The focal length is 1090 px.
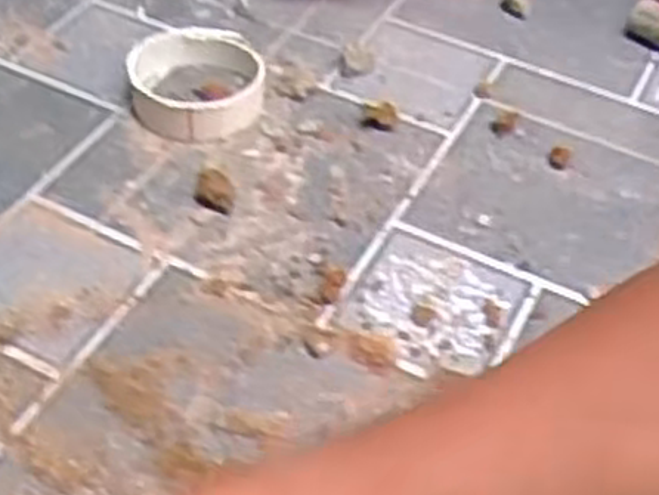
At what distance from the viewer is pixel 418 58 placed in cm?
80.0

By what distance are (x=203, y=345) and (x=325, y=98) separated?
0.763 ft

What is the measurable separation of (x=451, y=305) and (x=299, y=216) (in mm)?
111

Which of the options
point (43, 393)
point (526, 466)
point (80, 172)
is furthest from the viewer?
point (80, 172)

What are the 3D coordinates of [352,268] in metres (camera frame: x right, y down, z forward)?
(0.014, 0.012, 0.648)

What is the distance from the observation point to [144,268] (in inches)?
25.16

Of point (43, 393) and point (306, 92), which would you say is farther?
point (306, 92)

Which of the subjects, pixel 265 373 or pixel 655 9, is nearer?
pixel 265 373

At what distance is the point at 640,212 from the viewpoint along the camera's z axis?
709 millimetres

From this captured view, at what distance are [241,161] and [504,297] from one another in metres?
0.19

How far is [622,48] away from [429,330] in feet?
1.12

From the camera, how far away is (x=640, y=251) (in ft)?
2.24

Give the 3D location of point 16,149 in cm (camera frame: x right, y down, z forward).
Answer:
(-20.0, -6.3, 70.0)

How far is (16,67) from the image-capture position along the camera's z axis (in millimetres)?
765

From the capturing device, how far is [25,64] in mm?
769

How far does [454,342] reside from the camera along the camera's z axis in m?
0.62

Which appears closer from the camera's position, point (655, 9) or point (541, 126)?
point (541, 126)

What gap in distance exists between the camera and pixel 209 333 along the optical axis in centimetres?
60.7

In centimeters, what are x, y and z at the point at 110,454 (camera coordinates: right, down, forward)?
(-11.0, 10.3, 55.3)

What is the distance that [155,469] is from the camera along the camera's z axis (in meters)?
0.55

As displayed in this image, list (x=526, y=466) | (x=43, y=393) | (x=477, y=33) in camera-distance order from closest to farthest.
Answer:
1. (x=526, y=466)
2. (x=43, y=393)
3. (x=477, y=33)

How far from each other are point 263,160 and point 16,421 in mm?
237

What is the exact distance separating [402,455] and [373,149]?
395mm
